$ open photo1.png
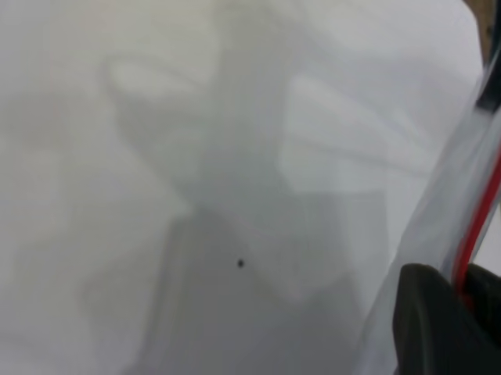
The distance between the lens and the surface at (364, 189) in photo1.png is 0.397 m.
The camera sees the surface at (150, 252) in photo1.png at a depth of 0.273 m.
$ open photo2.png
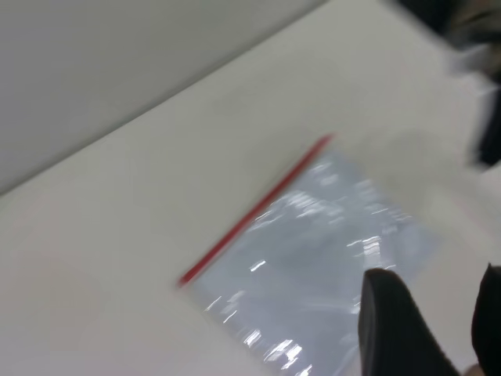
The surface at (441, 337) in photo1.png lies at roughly 0.092 m from the camera.
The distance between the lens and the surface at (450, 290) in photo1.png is 0.110 m.
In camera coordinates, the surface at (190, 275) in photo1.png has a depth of 0.280 m.
